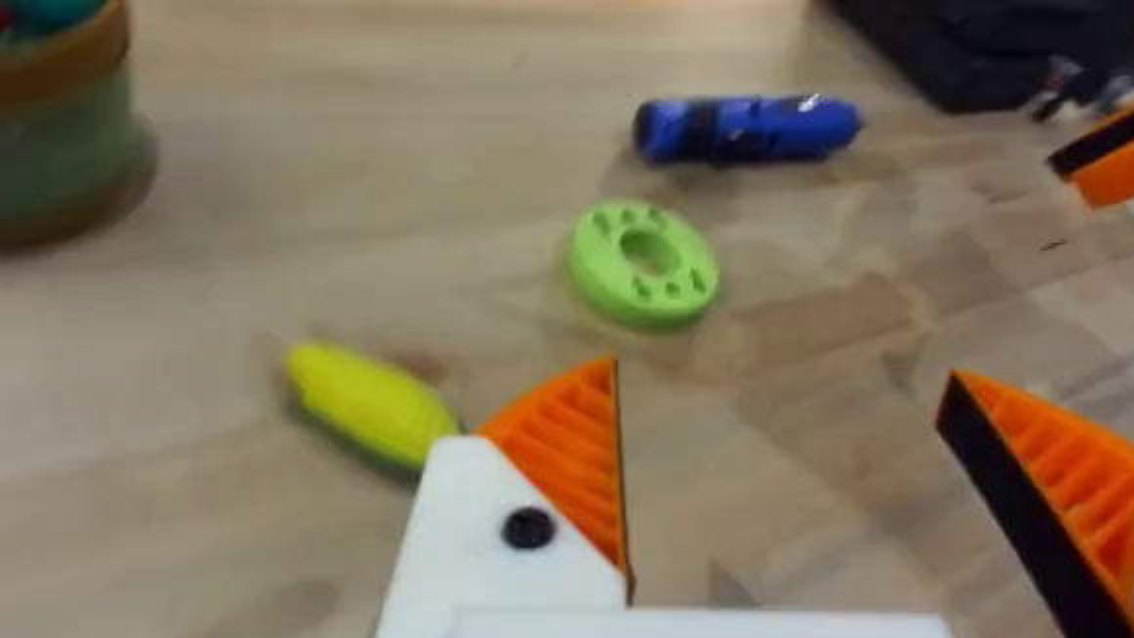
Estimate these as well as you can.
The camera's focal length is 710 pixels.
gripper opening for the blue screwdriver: 2 in
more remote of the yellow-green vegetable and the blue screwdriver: the blue screwdriver
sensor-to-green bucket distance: 10 in
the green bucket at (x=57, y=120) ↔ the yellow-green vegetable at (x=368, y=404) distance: 6 in
